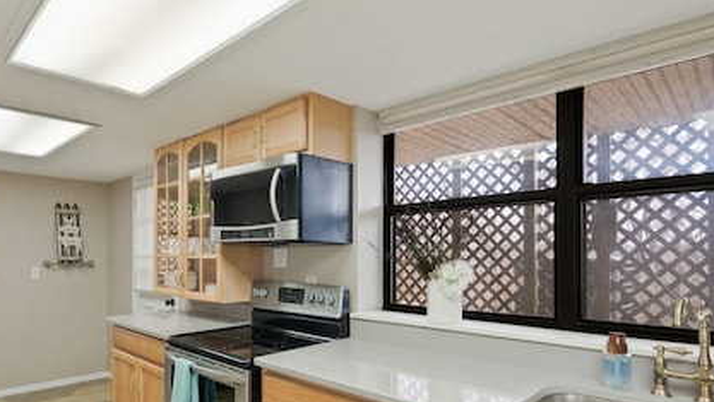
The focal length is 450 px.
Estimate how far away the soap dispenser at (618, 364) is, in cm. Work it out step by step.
Opposite edges: (617, 331), (617, 388)
True span ≈ 19.2 cm
Span in pixels = 388 - 331 = 57 px
Depth = focal length · true span / span in pixels = 450 · 19.2 / 57 = 151.6 cm
